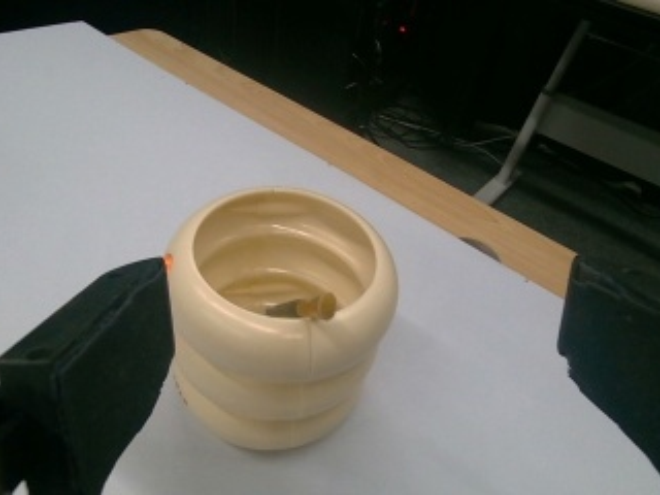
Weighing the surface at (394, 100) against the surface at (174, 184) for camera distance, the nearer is the surface at (174, 184).
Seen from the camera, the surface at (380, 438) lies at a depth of 0.24 meters.
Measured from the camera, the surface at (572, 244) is 1.55 meters away.
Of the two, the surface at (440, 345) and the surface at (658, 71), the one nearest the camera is the surface at (440, 345).
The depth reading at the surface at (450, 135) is 1.84 meters.
